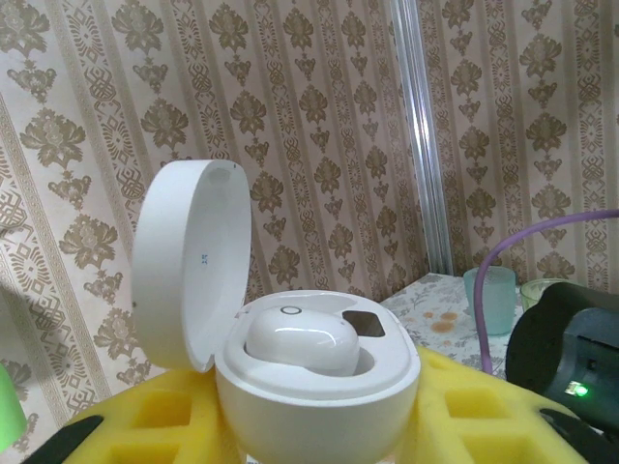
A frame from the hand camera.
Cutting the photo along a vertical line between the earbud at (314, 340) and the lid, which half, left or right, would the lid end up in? left
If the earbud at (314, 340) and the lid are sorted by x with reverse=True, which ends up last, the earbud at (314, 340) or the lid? the lid
